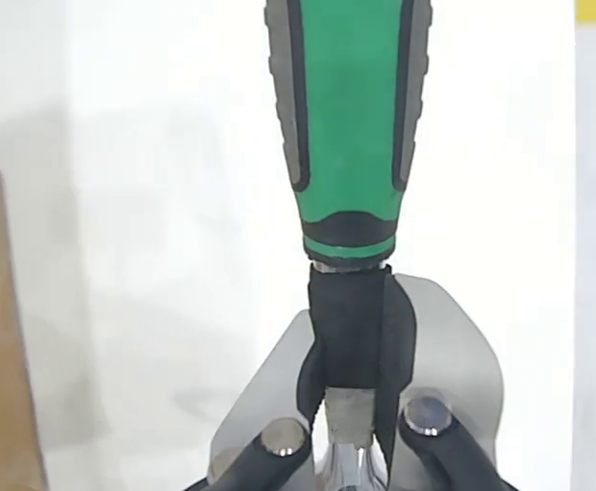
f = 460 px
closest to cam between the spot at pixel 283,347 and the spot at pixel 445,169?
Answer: spot at pixel 283,347
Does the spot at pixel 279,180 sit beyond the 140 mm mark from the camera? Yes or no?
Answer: Yes
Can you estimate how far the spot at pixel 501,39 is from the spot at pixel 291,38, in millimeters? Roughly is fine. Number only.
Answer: 238
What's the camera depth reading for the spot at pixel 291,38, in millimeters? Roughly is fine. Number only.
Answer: 76
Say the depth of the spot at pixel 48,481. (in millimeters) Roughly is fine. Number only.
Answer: 334
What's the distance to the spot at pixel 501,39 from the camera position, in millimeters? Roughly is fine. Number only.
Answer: 263
